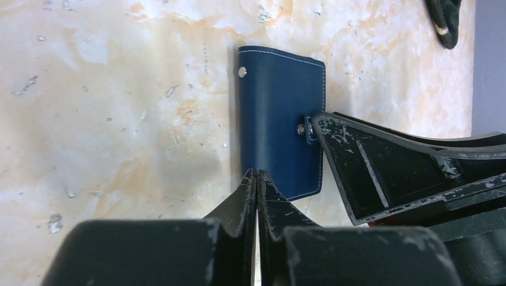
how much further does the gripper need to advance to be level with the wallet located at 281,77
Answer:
about 7.1 cm
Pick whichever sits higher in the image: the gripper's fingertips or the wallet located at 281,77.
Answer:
the wallet located at 281,77
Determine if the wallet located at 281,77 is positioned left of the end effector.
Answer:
no
